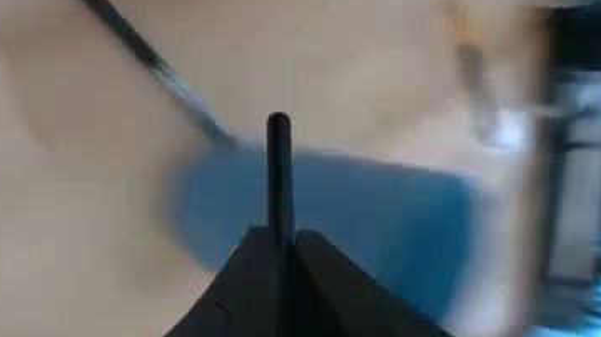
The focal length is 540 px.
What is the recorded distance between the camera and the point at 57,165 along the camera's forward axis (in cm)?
20.5

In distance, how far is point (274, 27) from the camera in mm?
274

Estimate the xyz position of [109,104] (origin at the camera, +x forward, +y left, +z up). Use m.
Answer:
(0.215, 0.079, 0.026)

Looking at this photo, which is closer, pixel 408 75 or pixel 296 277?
pixel 296 277

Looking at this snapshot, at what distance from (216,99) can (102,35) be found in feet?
0.216

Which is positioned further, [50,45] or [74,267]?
[74,267]

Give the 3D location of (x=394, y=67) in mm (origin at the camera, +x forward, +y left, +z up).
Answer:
(362, -60, 66)

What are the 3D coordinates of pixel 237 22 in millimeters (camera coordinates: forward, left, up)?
(255, 30, 69)

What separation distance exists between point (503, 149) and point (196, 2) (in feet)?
1.237

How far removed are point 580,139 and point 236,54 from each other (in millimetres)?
483

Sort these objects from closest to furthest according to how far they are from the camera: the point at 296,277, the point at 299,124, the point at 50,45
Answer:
the point at 296,277 < the point at 50,45 < the point at 299,124

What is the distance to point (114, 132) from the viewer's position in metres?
0.220

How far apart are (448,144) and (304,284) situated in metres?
0.376

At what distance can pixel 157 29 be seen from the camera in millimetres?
224

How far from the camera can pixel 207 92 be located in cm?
25.2

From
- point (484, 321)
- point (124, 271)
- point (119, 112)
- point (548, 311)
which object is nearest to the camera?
point (119, 112)

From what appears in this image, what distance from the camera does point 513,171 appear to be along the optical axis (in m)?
0.559

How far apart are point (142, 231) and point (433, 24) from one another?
0.250 meters

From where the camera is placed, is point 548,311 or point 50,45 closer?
point 50,45

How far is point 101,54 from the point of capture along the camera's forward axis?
0.207 meters

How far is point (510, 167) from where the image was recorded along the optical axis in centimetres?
55.2

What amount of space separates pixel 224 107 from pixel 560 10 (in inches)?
15.51

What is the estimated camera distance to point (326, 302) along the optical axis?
0.255 feet
